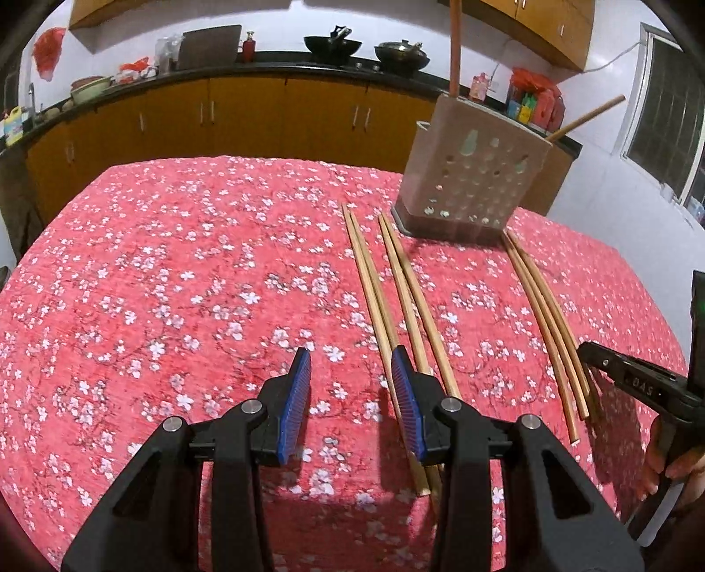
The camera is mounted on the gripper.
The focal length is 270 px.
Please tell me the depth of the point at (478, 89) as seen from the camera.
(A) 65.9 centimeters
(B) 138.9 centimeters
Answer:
(B) 138.9 centimeters
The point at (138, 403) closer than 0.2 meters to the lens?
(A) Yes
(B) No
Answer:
(A) Yes
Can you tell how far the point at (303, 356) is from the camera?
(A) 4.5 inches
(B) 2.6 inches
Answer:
(A) 4.5 inches
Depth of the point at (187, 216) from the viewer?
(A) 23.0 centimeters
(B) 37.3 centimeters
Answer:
(A) 23.0 centimeters
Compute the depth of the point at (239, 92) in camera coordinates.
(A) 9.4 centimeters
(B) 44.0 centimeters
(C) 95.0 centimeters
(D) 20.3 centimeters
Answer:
(C) 95.0 centimeters
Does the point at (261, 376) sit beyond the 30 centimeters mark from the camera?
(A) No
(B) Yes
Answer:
(A) No
